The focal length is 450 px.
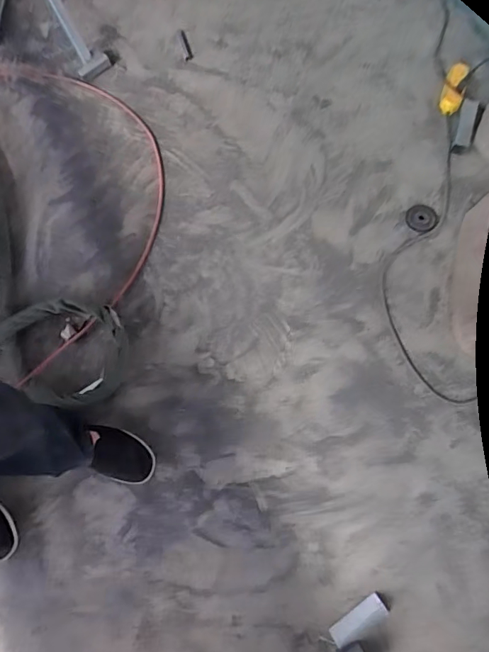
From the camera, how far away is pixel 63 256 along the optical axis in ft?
4.156

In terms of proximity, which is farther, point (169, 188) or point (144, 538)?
point (169, 188)

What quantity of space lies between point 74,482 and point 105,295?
0.468 meters

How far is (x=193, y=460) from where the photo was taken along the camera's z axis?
3.554 feet

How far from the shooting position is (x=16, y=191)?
53.14 inches

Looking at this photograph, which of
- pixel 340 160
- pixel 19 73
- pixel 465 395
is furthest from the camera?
pixel 19 73

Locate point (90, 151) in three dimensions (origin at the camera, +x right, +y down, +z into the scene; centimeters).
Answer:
(-46.2, -52.3, 135.4)

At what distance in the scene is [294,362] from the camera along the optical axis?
1.130 m

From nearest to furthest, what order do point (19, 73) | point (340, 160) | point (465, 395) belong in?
point (465, 395) → point (340, 160) → point (19, 73)

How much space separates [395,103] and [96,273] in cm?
97.8

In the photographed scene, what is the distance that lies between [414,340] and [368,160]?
51.2 cm

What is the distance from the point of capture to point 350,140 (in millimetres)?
1268

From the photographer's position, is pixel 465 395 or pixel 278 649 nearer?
pixel 278 649

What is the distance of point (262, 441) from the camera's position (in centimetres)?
109.1

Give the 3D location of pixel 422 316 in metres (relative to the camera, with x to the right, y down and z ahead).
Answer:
(0.445, -0.024, 1.133)

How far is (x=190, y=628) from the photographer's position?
3.241ft

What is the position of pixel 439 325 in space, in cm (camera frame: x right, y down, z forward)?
(48.6, -0.1, 112.4)

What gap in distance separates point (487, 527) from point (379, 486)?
0.801ft

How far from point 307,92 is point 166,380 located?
911 millimetres

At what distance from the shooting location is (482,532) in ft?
3.298

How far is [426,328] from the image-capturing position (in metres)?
1.126

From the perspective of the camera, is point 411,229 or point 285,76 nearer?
point 411,229

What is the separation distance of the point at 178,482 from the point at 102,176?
88.8 centimetres
